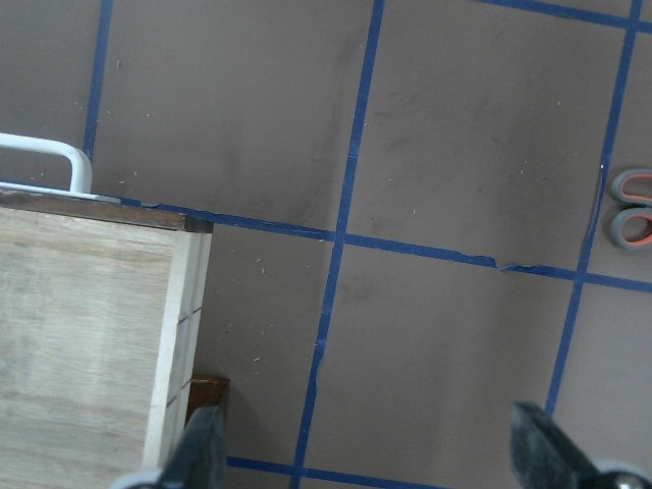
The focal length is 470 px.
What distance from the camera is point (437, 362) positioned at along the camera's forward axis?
0.467 m

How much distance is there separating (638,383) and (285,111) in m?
0.441

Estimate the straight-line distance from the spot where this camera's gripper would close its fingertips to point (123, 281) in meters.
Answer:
0.231

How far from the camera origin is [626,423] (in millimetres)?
479

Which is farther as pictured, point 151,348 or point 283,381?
point 283,381

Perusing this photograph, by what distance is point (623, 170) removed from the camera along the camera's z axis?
0.453 m

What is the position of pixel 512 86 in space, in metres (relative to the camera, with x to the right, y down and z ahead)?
(0.173, -0.150, 0.442)

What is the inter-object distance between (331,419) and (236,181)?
0.250 metres

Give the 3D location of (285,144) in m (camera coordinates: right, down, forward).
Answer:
(-0.039, -0.096, 0.442)

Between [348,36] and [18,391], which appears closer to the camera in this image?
[18,391]

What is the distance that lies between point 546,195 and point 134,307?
377 millimetres

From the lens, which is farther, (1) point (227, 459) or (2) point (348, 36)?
(1) point (227, 459)

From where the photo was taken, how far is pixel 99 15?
427mm

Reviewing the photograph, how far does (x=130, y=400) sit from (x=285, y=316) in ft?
0.542

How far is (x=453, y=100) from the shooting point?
442 mm

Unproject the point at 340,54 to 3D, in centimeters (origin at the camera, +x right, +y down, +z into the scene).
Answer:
(1.2, -17.7, 43.5)

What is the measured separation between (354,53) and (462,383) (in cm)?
33.4

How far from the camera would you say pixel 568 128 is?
44.7 centimetres

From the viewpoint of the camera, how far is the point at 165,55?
43.1 cm

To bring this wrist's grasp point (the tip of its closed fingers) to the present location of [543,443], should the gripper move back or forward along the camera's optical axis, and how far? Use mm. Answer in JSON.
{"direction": "back", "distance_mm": 38}

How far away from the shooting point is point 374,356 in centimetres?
46.5

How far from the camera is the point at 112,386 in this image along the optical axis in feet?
1.088

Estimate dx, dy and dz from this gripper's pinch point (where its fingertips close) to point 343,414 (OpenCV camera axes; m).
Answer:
(0.004, 0.109, 0.310)

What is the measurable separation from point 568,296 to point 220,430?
0.419 meters

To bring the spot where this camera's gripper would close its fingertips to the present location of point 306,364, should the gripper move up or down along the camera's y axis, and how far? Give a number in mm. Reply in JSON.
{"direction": "down", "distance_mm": 58}
